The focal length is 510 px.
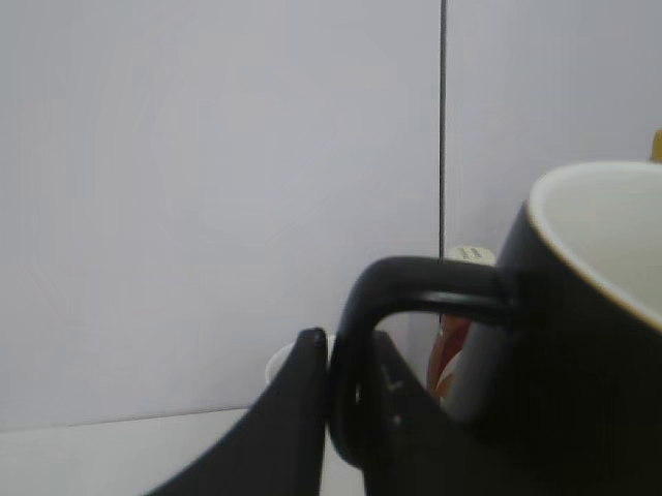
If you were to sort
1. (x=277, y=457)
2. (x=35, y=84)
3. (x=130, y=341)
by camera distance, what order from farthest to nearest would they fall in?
(x=130, y=341), (x=35, y=84), (x=277, y=457)

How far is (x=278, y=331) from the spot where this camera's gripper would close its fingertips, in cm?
32.9

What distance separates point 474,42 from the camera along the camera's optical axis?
0.39 meters

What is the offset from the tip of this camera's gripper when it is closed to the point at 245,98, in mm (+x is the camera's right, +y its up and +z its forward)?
(-67, 135, 262)

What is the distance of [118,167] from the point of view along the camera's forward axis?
1.268 feet

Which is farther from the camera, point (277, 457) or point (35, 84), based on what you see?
point (35, 84)

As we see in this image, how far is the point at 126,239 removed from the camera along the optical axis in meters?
0.40

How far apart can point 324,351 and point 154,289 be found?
1.139ft

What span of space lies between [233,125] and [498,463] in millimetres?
350

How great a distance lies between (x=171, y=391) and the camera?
0.45 m

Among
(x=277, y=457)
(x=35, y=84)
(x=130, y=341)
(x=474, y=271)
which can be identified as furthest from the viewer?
(x=130, y=341)

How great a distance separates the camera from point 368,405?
9.1 cm

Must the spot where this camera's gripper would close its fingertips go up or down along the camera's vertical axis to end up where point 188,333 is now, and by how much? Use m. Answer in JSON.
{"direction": "down", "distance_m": 0.052}

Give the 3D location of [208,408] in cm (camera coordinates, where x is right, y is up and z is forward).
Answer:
(-10.9, -15.9, 45.6)

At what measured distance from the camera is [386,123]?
397mm

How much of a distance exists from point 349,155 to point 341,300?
12.5 centimetres

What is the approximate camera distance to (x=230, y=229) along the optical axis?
410 millimetres

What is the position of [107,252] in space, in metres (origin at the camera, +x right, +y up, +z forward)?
(-0.177, -0.017, 0.405)

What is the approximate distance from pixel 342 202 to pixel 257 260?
86mm

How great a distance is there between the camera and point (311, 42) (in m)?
0.38

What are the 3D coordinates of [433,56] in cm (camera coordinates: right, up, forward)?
(7.8, 13.3, 38.7)

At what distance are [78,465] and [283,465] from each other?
0.41m

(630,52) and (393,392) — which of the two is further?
(630,52)

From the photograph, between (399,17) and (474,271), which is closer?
(474,271)

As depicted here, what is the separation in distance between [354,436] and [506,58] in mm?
359

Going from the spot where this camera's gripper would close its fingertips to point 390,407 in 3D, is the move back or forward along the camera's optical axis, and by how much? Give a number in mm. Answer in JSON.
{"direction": "back", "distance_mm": 37}

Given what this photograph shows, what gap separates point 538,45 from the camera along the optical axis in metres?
0.39
